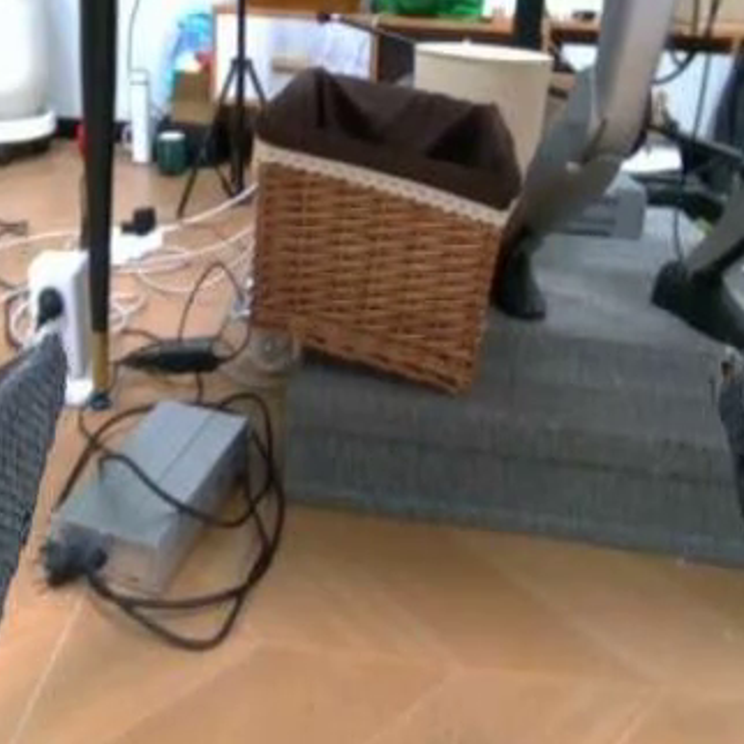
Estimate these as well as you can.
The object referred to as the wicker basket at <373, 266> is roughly 28.7 cm long.
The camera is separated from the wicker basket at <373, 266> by 91.0 cm.
